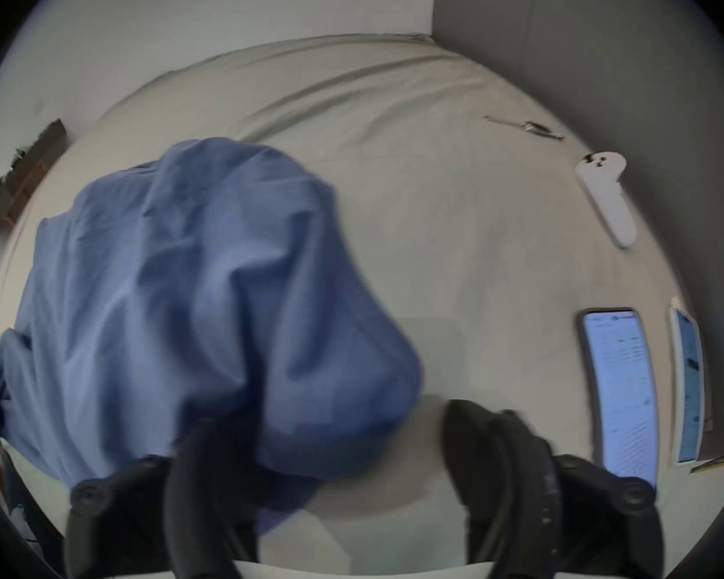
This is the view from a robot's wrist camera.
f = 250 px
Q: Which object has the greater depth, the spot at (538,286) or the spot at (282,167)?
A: The spot at (282,167) is more distant.
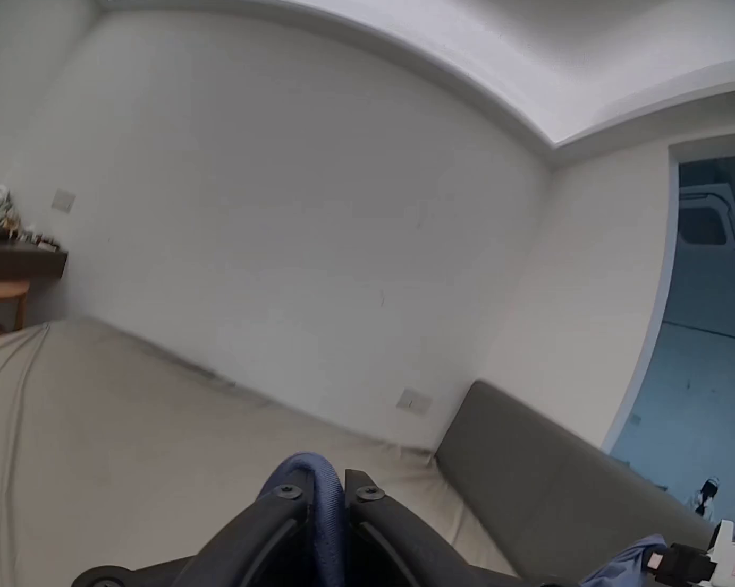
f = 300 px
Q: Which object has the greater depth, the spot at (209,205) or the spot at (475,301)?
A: The spot at (475,301) is more distant.
